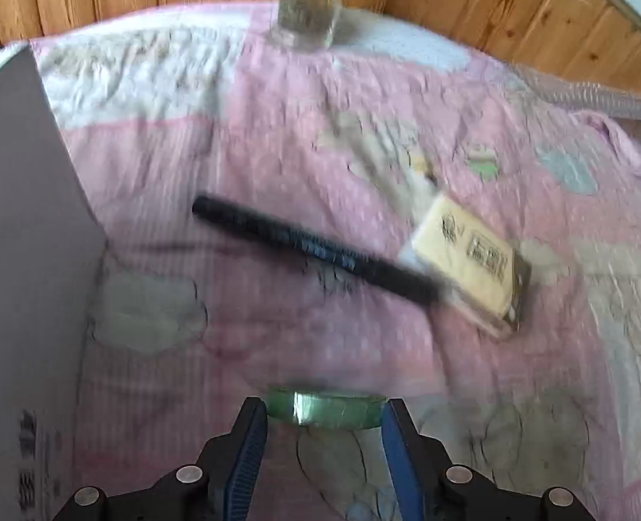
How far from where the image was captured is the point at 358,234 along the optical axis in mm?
196

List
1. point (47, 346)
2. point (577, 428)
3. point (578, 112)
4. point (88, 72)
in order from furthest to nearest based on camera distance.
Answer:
point (578, 112) > point (88, 72) > point (577, 428) > point (47, 346)

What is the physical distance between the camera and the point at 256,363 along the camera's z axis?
0.494ft

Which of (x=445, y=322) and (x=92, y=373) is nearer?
(x=92, y=373)

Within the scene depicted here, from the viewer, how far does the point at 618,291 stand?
0.760 feet

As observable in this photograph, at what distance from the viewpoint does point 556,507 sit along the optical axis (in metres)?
0.052

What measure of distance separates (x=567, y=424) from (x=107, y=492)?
25.2cm

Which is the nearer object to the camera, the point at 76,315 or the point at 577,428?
the point at 76,315

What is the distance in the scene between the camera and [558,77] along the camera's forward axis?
387 millimetres

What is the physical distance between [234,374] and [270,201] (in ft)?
0.329

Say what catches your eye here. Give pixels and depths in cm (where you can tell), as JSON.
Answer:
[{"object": "glass jar", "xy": [306, 13]}, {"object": "yellow tissue pack", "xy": [472, 266], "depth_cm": 17.0}, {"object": "green tape roll", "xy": [326, 412], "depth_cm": 13.1}, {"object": "black marker", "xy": [317, 251], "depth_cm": 17.5}]

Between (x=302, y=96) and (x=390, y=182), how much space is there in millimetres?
109

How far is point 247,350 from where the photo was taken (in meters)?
0.153

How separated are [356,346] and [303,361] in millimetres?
26

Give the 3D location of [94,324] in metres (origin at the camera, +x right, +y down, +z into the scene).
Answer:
(-0.110, 0.027, 0.144)

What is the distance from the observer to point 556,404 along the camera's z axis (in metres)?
0.165

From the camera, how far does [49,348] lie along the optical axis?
104 mm

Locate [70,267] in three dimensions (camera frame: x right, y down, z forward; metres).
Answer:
(-0.109, -0.001, 0.127)
